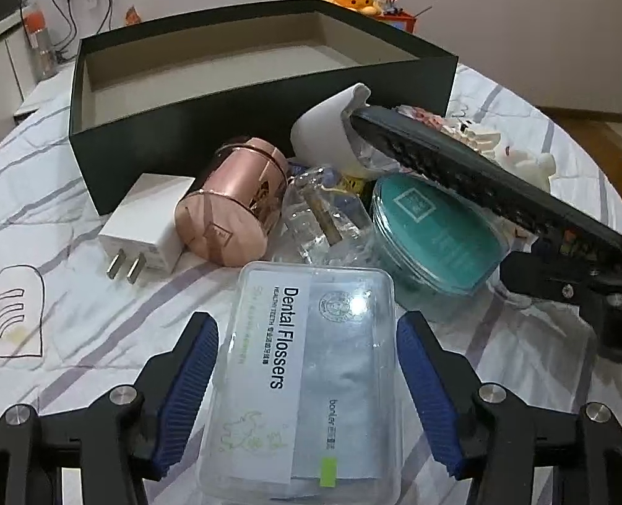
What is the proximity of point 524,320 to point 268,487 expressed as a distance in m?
0.142

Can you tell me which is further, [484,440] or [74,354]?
[74,354]

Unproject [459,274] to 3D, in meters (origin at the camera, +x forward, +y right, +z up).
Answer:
(0.153, 0.063, -0.010)

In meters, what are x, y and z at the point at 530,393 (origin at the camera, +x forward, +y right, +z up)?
(0.136, 0.094, -0.062)

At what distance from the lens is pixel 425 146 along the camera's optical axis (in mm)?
155

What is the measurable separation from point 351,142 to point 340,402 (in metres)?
0.145

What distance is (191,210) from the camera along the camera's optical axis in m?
0.165

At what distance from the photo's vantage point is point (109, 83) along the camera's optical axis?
12.99 inches

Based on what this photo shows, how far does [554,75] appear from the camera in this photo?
1722mm

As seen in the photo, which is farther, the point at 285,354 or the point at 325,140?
the point at 325,140

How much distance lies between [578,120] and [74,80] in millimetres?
2805

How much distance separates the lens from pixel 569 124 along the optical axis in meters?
1.967

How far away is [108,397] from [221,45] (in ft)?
1.331

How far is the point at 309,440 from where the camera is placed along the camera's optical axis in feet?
0.286

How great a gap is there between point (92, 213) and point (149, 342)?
0.102 metres

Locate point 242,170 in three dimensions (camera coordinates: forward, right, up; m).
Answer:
(0.170, -0.031, 0.037)

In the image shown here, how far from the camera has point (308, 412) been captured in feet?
0.304

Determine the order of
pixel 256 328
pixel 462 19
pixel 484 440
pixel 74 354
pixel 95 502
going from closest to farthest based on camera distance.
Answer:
pixel 95 502, pixel 484 440, pixel 256 328, pixel 74 354, pixel 462 19

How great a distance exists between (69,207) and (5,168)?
0.104 m

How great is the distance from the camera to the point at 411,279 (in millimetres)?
160

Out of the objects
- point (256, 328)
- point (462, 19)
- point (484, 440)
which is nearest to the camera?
point (484, 440)

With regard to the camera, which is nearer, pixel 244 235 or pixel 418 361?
pixel 418 361

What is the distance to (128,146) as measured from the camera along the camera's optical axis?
18.5cm
